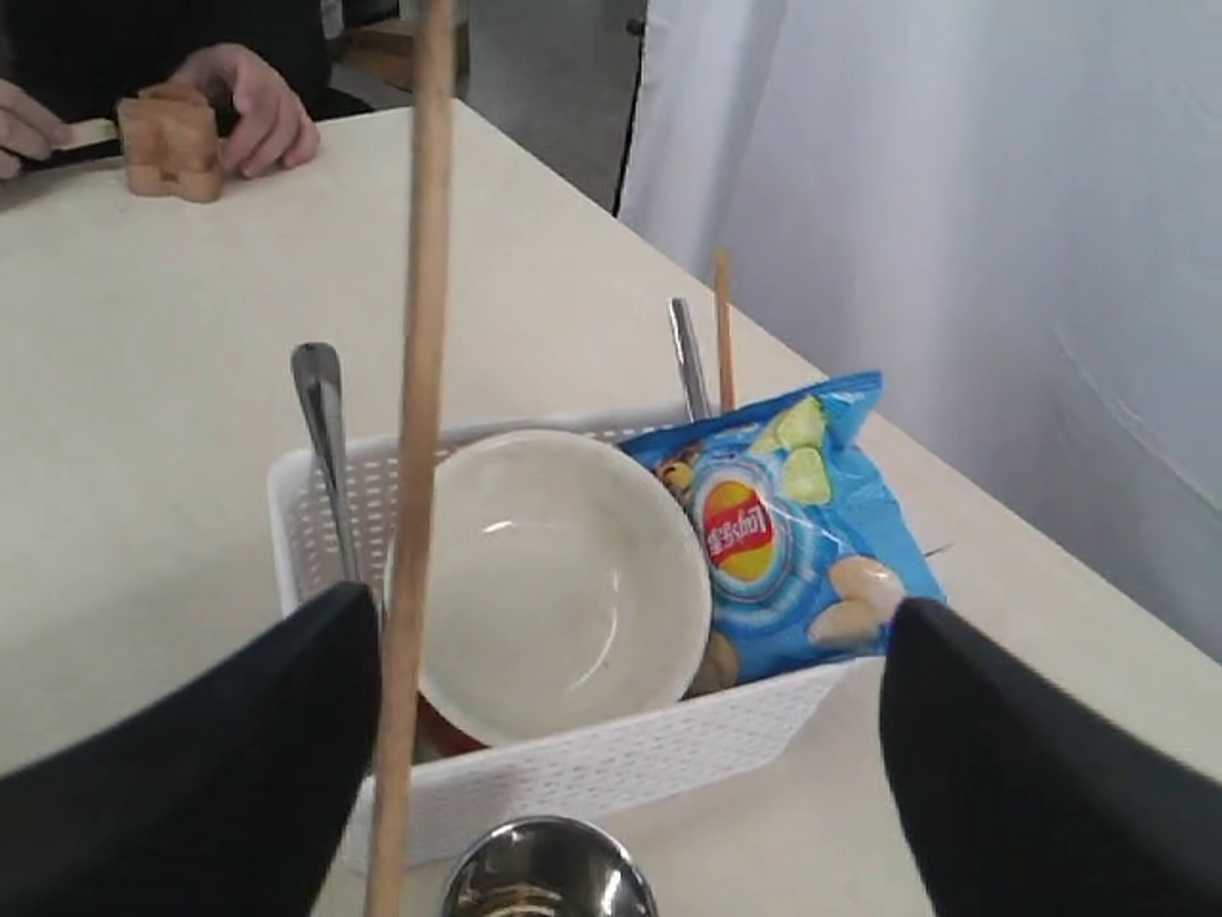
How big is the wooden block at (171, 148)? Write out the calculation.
Physical size ~ 7.1 cm
Edges: (166, 85), (176, 195)
Size in pixels = sqrt((176 - 166)**2 + (195 - 85)**2) = 110 px
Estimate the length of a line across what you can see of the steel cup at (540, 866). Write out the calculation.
Physical size ~ 5.7 cm
Edges: (459, 866), (636, 866)
Size in pixels = 636 - 459 = 177 px
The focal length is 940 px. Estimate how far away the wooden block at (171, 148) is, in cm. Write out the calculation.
Distance = focal length * physical size / size in pixels = 940 * 7.1 / 110 = 60.7 cm
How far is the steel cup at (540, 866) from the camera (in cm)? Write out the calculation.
Distance = focal length * physical size / size in pixels = 940 * 5.7 / 177 = 30.3 cm
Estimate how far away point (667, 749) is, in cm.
35.5
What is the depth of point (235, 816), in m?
0.079
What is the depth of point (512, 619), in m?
0.412
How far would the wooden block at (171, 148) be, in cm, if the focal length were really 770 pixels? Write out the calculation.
Distance = focal length * physical size / size in pixels = 770 * 7.1 / 110 = 49.7 cm
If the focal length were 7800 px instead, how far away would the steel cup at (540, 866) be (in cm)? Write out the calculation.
Distance = focal length * physical size / size in pixels = 7800 * 5.7 / 177 = 251.2 cm
